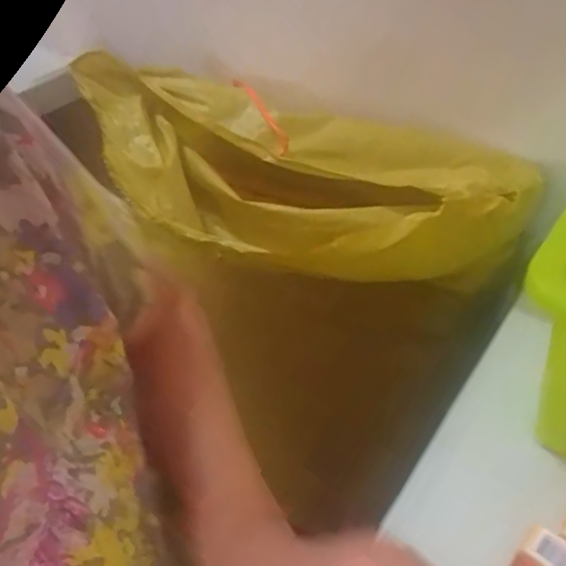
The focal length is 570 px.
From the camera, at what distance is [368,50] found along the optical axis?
74.0 centimetres

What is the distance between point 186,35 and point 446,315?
2.057ft

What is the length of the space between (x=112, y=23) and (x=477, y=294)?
75.9 centimetres

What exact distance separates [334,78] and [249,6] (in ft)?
0.560

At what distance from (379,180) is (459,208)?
0.308 ft

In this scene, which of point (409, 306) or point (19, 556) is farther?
point (409, 306)

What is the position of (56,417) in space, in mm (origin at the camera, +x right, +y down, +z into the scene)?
(-97, 58, 244)

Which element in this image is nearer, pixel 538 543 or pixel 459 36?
pixel 538 543

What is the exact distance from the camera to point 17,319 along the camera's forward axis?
0.222 meters

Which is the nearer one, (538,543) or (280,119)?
(538,543)

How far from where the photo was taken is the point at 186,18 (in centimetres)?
90.3

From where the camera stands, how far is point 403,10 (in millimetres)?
647

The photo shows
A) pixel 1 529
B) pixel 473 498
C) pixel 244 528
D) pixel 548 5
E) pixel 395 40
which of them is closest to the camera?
pixel 1 529

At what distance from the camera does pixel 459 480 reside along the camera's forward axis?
1.820 feet

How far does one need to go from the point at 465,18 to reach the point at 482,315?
302 millimetres

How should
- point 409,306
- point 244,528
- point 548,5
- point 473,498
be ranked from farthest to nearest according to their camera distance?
point 409,306, point 473,498, point 548,5, point 244,528

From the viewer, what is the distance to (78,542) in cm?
22.3

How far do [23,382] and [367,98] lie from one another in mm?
668

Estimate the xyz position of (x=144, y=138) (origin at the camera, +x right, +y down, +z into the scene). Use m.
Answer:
(-0.148, -0.155, 0.607)

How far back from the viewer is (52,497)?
218 mm

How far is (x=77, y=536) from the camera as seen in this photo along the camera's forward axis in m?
0.223

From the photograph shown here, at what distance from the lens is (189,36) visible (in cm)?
90.7

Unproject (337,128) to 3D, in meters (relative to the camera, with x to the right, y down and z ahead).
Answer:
(0.056, -0.160, 0.588)
